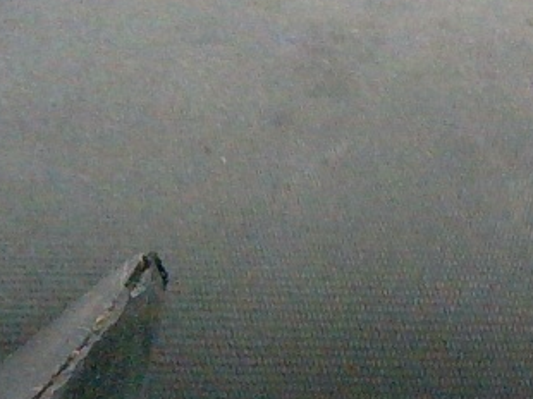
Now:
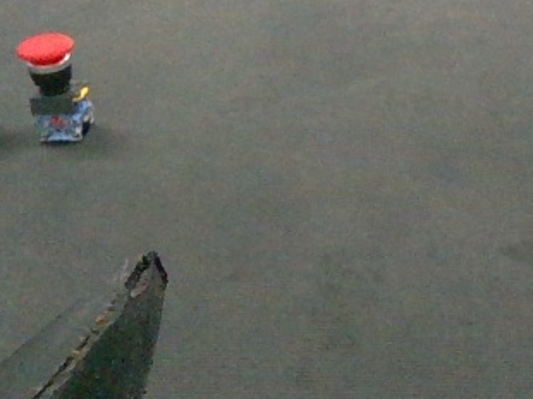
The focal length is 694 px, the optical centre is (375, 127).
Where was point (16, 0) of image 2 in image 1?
out of view
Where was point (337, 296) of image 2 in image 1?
[328, 55]
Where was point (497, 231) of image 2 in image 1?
[521, 11]
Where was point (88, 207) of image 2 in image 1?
out of view
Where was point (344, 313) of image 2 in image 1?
[337, 68]
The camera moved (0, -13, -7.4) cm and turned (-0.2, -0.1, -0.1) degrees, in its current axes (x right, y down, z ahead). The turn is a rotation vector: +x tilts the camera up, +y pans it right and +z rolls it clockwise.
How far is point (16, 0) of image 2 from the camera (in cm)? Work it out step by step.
Same point in image 1: out of view, so can't triangulate
Depth by eye: about 79.6 cm
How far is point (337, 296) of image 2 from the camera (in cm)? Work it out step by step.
Same point in image 1: (328, 55)
Lens distortion: small
With the camera's turn undone = (328, 55) rotated by (0.2, 0.1, 0.1) degrees = (329, 52)
Shift in y = 52 - 296 = -244 px
Pixels from centre = 52 - 127 = -75 px
Depth = (focal length * move down - pixels from centre * move ahead) / shift = (694 * (-13) - (-75) * (-7.4)) / (-244) = (-9022 - 555) / (-244) = -9577 / (-244) = 39.2 cm
